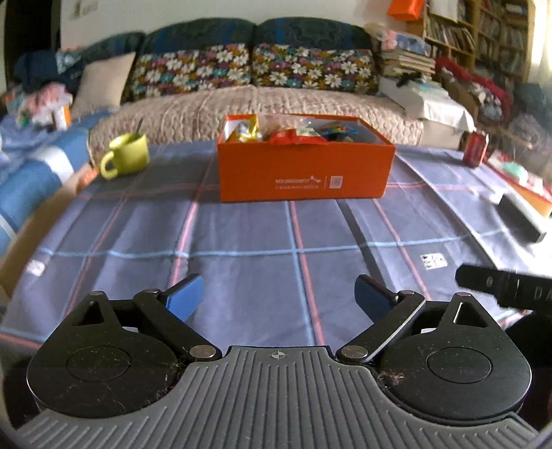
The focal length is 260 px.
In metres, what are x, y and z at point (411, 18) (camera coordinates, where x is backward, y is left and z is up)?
(-1.295, -0.967, 1.472)

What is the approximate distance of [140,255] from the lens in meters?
0.312

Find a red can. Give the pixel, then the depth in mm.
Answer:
(475, 149), 590 mm

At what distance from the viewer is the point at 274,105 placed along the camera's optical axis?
975 millimetres

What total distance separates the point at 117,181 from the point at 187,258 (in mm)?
311

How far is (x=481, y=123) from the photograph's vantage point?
125.5cm

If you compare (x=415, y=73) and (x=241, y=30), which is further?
(x=241, y=30)

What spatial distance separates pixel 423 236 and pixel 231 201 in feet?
1.038

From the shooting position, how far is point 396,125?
1.016 m

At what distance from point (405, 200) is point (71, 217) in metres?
0.637

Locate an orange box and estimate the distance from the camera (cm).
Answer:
(304,173), 39.6 cm

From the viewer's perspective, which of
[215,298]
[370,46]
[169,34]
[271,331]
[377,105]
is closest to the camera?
[271,331]

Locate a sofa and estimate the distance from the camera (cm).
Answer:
[242,107], 95.2 cm

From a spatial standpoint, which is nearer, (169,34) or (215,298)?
(215,298)

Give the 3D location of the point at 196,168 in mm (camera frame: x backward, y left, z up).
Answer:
(-515, 178, 101)

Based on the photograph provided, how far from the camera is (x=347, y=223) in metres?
0.383

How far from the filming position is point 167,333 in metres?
0.068

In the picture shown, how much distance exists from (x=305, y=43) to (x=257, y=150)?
139.8 cm

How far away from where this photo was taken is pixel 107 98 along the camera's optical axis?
1.137 metres

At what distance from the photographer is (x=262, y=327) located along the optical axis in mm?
245

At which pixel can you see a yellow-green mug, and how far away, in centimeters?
[126,155], 46.6 centimeters
